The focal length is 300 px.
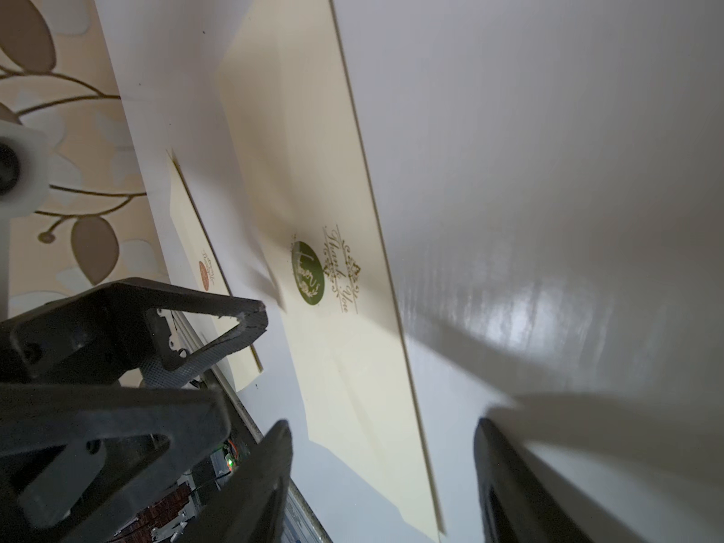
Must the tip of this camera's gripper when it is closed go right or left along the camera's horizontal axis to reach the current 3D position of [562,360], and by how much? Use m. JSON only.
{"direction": "right", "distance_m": 0.043}

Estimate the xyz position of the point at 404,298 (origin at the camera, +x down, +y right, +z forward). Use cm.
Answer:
(0.9, 1.6, 10.8)

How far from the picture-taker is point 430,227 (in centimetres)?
9.0

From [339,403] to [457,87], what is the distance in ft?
0.495

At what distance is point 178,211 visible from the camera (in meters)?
0.349

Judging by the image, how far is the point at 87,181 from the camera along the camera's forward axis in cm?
51.2

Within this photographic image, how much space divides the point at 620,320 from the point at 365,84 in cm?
8.9

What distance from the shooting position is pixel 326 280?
5.67 inches

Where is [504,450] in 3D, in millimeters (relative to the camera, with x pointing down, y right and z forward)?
(43, 37, 77)

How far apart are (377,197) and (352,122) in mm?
25

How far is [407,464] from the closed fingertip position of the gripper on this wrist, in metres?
0.052

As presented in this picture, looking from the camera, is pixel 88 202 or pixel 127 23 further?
pixel 88 202

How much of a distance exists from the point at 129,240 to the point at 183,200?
1.147 feet

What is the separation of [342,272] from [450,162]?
6.8 centimetres

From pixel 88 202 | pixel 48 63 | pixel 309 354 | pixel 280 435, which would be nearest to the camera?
pixel 280 435

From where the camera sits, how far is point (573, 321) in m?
0.068

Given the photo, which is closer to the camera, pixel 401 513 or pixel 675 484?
pixel 675 484

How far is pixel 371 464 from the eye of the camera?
0.528 ft

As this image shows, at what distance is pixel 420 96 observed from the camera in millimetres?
79

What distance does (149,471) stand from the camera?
4.68 inches

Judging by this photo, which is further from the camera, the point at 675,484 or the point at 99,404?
the point at 99,404

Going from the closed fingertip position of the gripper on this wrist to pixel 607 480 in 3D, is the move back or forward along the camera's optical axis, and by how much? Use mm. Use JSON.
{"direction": "back", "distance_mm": 24}

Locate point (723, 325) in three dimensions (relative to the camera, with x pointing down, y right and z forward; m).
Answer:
(0.009, 0.063, 0.050)

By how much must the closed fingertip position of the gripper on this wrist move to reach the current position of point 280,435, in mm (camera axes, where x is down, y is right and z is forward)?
(1, -33, 7)

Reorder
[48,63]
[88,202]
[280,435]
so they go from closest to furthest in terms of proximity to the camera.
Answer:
[280,435]
[48,63]
[88,202]

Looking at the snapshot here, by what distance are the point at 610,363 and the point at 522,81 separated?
60mm

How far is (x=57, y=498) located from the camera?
0.390 feet
